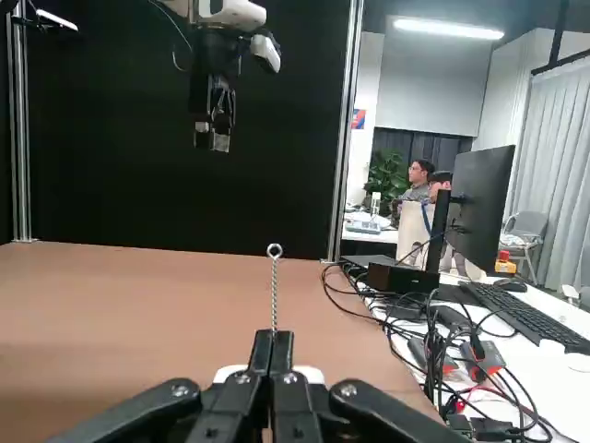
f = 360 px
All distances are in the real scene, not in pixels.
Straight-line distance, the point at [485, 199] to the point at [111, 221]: 1.26 m.
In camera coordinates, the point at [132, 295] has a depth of 0.88 m.
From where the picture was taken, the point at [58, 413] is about 0.47 m away.
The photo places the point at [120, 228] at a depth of 1.33 m.
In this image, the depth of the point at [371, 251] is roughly 2.05 m.
